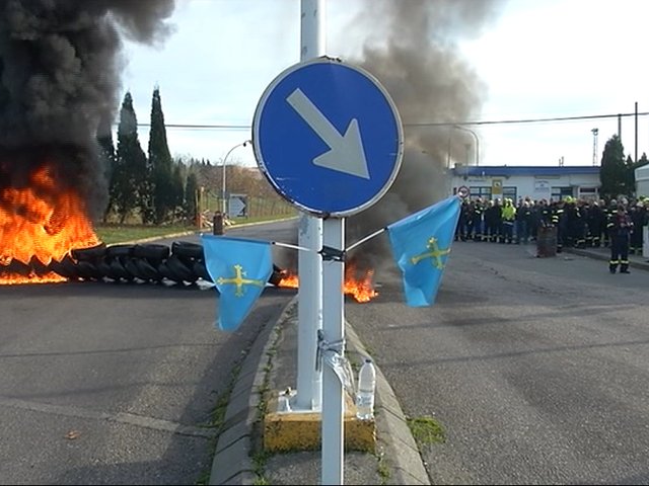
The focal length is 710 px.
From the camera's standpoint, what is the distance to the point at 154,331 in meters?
8.09

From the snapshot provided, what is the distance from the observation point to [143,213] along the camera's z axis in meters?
37.9

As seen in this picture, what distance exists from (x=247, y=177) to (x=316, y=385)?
224 ft

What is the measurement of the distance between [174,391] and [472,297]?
681 cm

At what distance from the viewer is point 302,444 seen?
3.72 metres

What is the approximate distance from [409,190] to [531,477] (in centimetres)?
931

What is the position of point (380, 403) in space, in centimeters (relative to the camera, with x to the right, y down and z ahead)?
(37, 105, 466)

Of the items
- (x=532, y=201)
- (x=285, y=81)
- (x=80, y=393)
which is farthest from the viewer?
(x=532, y=201)

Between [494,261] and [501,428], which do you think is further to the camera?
[494,261]

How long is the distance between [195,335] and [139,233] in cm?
2370

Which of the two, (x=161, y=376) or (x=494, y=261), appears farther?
(x=494, y=261)

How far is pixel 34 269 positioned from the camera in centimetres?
1305

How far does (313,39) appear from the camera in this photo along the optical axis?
151 inches

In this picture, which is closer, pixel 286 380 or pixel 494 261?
pixel 286 380

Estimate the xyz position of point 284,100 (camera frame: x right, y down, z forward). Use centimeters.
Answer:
(-16, -58, 289)

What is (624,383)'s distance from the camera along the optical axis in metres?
5.91

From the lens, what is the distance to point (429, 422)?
4.72m

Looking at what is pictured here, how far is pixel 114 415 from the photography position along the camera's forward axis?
16.2 ft

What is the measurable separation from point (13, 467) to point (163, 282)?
8548 mm

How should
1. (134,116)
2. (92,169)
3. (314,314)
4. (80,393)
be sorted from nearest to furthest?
1. (314,314)
2. (80,393)
3. (92,169)
4. (134,116)

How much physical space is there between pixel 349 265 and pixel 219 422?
22.7ft

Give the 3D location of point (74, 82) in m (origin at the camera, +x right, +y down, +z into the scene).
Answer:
(-5.36, -3.45, 15.25)

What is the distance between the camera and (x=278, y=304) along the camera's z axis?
10.1 m
